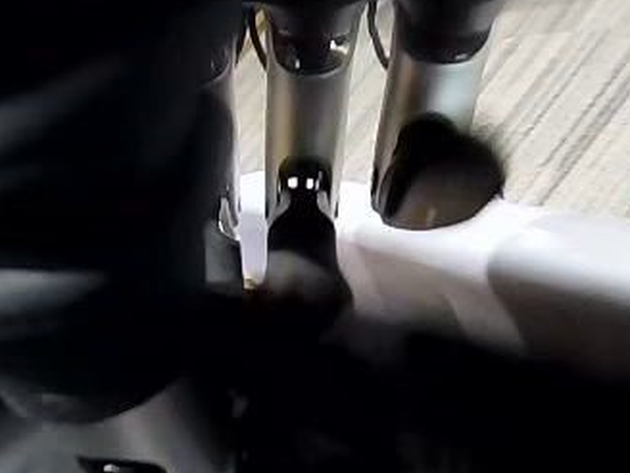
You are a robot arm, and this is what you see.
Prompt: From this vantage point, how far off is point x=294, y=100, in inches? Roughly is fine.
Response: Approximately 5 in

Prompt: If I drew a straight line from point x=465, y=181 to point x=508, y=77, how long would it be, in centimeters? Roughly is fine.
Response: Approximately 90 cm

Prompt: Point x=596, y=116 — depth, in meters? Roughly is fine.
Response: Approximately 0.79 m

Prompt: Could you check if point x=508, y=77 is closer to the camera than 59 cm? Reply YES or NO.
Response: NO

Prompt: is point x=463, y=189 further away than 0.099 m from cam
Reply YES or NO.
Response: YES

